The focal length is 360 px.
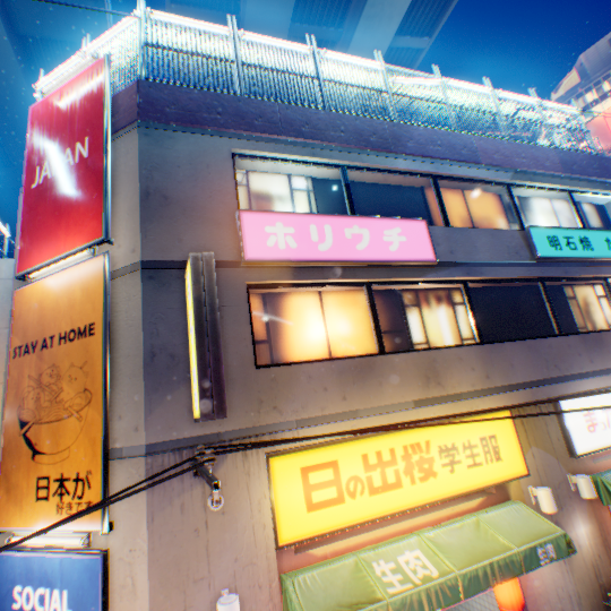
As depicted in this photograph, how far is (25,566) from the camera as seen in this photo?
567 centimetres

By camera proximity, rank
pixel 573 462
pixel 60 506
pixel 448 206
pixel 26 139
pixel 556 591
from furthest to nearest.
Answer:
pixel 26 139, pixel 448 206, pixel 573 462, pixel 556 591, pixel 60 506

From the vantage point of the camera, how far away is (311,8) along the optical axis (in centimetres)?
1766

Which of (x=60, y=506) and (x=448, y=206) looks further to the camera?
(x=448, y=206)

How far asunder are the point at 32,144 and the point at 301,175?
6267 mm

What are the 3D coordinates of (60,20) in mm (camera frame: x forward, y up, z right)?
(16995, 14099, -12153)

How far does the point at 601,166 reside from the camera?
1283cm

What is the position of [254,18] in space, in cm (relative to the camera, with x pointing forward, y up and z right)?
(1609, 1316, -239)

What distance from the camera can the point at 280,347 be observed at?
7.31 metres

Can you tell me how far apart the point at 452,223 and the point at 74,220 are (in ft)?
30.3

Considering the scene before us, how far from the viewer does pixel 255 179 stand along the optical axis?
826cm

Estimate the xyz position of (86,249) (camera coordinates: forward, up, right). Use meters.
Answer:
(6.73, 1.08, -4.20)

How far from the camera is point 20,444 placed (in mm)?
6254

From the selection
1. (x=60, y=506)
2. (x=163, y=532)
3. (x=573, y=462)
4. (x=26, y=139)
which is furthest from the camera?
(x=26, y=139)

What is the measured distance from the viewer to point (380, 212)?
9.42 metres

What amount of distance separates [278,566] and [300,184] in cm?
761

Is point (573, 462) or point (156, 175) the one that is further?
point (573, 462)

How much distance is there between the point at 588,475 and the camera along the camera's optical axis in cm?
829

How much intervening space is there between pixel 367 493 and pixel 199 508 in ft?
9.59

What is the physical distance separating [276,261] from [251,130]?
3.19 meters

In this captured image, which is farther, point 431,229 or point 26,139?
point 26,139

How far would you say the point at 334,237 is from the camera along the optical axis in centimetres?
764

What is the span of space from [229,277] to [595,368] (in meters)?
9.55
